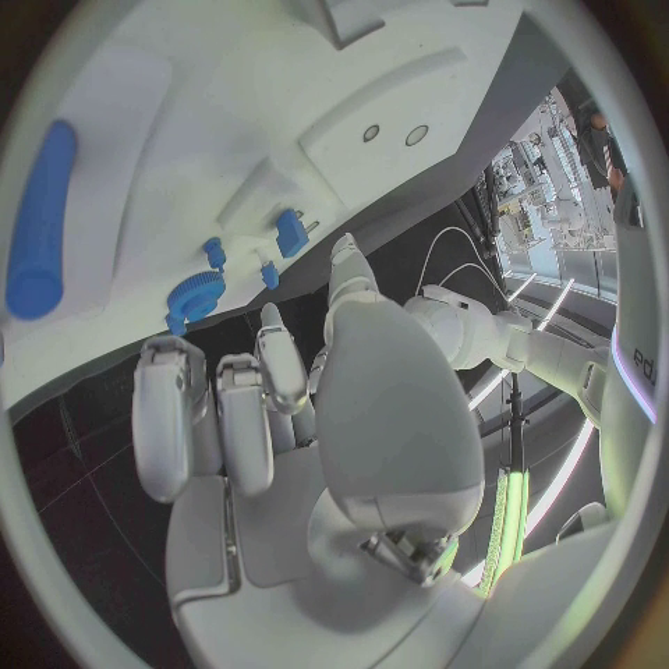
**Is it the case that the spot at (310, 130) lies farther from the camera than the spot at (434, 181)?**
no

**Compute the norm of the vector from the spot at (310, 130) to the spot at (456, 147). Use inches.**
About 8.0 inches apart.

**From the camera, how far is the spot at (431, 147)? Use inches.**
About 5.2 inches.

